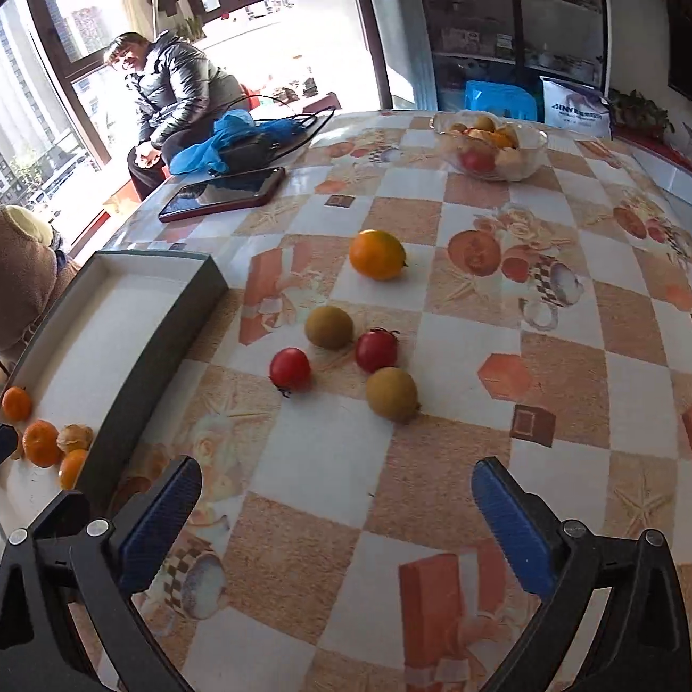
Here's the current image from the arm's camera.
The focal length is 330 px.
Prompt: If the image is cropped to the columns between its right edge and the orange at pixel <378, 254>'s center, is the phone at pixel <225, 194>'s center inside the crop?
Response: no

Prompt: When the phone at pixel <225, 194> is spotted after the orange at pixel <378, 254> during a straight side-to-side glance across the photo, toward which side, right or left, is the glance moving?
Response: left

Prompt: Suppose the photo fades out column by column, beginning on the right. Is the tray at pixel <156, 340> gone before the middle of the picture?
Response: no

